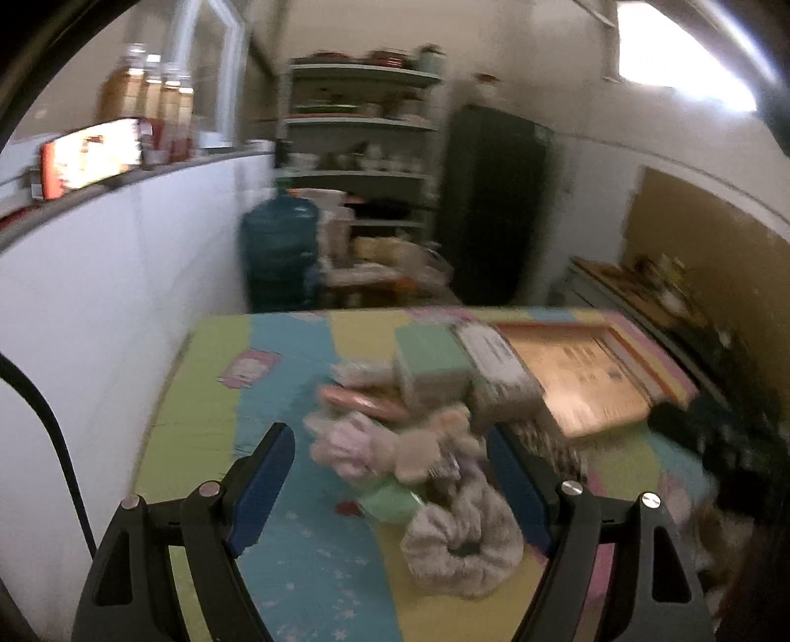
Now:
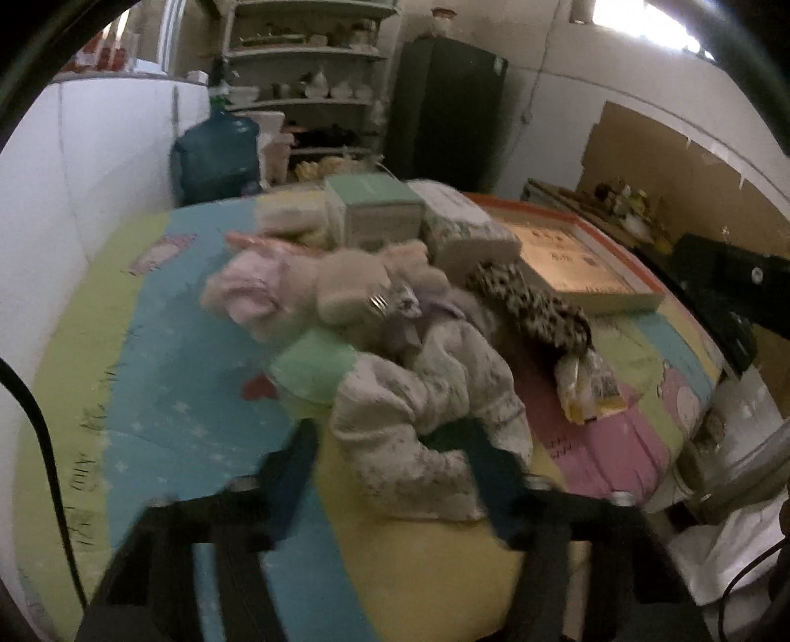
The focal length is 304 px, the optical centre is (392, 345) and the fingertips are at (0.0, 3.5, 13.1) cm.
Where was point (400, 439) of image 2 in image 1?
[438, 553]
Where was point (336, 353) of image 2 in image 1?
[405, 500]
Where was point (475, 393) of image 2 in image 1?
[487, 527]
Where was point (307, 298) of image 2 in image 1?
[388, 467]
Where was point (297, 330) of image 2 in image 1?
[381, 482]
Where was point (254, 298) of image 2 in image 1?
[354, 463]
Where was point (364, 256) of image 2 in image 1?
[425, 435]
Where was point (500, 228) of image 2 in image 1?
[530, 384]
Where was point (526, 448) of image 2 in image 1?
[517, 555]
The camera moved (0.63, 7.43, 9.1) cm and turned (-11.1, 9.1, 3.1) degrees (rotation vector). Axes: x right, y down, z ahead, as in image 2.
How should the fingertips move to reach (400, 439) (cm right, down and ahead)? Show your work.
In image 1: (438, 553)
Lens distortion: too large to triangulate
Estimated depth: about 12.1 cm
Right of the camera: about 0.3 cm
Down from the camera: about 3.9 cm
Offset = (right, down, depth) - fingertips = (0.3, 3.9, 12.1) - (0.0, 3.5, 13.1) = (0.3, 0.4, -1.0) cm
If I closed now, would that point be between the fingertips? yes
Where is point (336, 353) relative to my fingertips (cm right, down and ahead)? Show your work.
In image 1: (405, 500)
Lens distortion: too large to triangulate
Estimated depth: about 14.7 cm
Right of the camera = (x - centre x) * depth / focal length = (336 - 392) * 14.7 / 304 = -2.7 cm
Down from the camera = (y - centre y) * depth / focal length = (353 - 345) * 14.7 / 304 = 0.4 cm
Offset = (right, down, depth) - fingertips = (-2.7, 0.4, 14.7) - (0.0, 3.5, 13.1) = (-2.7, -3.1, 1.6) cm
If I closed now, would that point be between the fingertips? no
